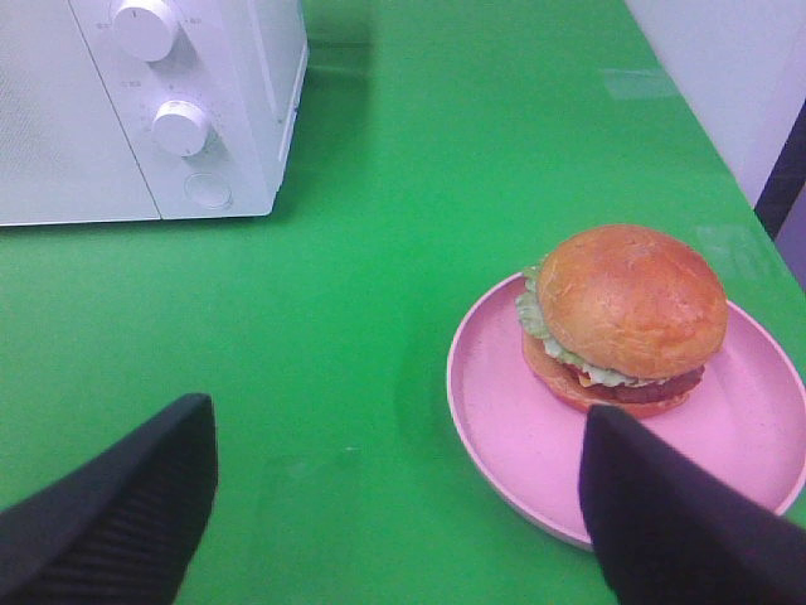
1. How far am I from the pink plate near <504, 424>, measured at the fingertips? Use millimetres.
280 millimetres.
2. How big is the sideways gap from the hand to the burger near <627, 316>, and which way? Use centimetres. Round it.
Right: 12 centimetres.
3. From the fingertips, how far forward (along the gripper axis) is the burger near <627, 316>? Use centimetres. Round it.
19 centimetres.
